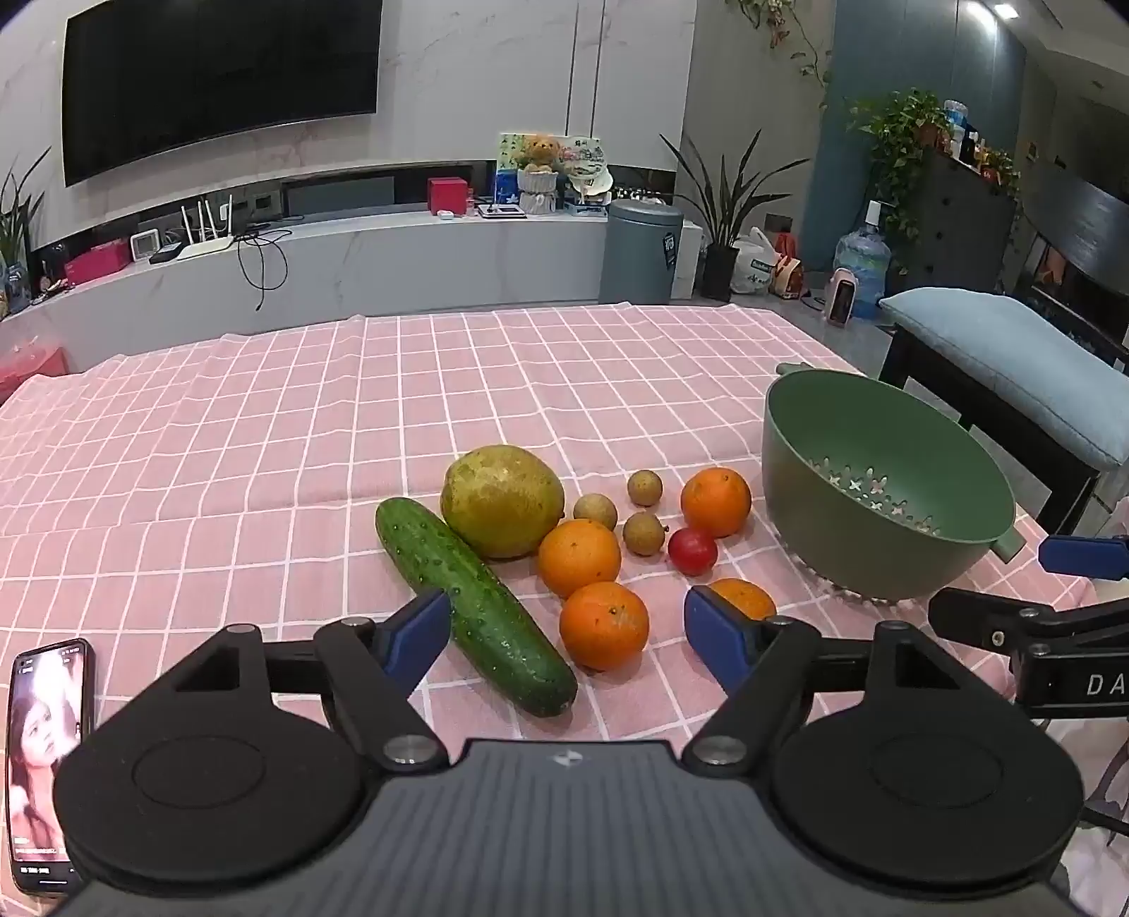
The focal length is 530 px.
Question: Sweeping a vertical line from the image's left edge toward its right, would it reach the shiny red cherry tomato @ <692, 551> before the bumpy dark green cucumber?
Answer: no

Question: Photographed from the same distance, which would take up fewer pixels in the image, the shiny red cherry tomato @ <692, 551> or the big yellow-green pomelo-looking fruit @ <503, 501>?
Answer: the shiny red cherry tomato

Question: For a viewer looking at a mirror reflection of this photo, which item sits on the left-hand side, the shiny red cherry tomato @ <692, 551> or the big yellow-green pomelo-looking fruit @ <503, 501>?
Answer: the shiny red cherry tomato

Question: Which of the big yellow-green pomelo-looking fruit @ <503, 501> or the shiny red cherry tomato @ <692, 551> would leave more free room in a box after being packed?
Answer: the shiny red cherry tomato

